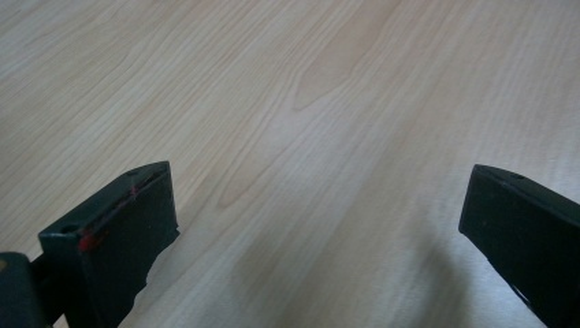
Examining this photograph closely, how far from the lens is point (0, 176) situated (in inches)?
6.36

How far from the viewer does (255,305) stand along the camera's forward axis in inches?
4.20

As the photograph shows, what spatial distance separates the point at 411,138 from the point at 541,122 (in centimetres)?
5.2

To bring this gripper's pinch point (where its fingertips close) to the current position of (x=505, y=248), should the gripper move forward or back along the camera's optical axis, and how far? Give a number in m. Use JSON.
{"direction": "back", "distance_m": 0.040}

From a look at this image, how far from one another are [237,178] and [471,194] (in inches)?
3.57

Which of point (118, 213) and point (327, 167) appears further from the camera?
point (327, 167)

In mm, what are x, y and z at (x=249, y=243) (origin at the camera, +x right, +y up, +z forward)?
(-16, -32, 118)

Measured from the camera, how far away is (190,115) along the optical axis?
15.9 centimetres

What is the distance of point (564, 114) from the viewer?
12.1 cm

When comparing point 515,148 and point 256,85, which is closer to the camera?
point 515,148

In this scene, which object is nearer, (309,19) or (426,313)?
(426,313)

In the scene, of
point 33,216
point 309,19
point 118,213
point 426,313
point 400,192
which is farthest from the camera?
point 309,19

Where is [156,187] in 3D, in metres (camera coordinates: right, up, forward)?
(-0.036, -0.006, 0.081)

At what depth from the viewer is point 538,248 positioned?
6.5 cm

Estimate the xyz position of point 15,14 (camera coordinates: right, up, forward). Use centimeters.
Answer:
(-23.6, 12.9, 25.5)

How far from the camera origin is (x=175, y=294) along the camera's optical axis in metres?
0.114

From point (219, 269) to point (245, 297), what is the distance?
0.015 meters

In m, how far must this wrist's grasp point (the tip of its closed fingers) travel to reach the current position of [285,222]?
0.021

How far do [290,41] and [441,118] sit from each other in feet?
0.309

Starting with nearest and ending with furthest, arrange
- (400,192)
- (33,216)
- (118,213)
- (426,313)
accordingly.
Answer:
(118,213) < (426,313) < (400,192) < (33,216)

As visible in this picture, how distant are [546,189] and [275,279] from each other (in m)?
0.086

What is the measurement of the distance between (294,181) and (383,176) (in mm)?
37

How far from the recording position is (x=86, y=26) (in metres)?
0.224

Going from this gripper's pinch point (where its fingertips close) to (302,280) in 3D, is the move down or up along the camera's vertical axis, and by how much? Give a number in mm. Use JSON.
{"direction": "down", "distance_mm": 35}

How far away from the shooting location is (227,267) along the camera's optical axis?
0.115 m

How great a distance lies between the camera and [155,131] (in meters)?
0.157

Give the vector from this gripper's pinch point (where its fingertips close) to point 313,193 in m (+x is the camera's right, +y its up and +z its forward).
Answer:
(0.000, -0.005, 0.011)
